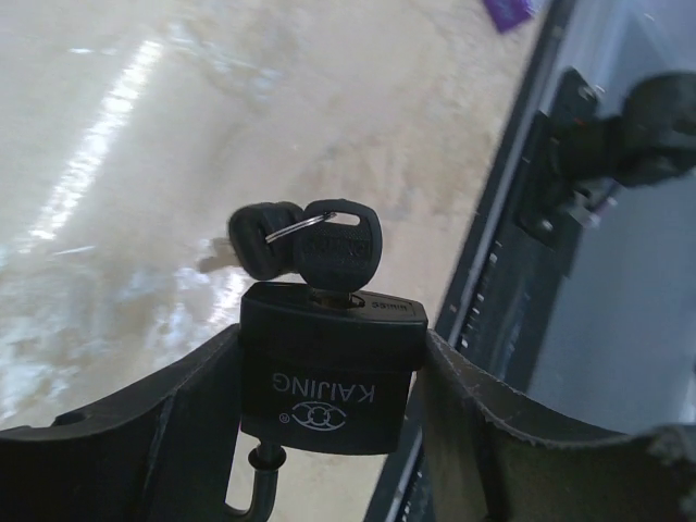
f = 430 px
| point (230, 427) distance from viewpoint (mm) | 116 |
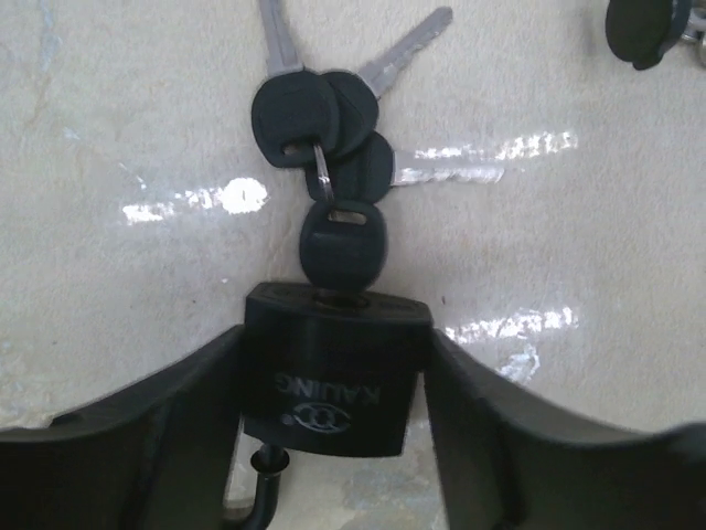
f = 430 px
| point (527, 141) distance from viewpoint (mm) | 140 |
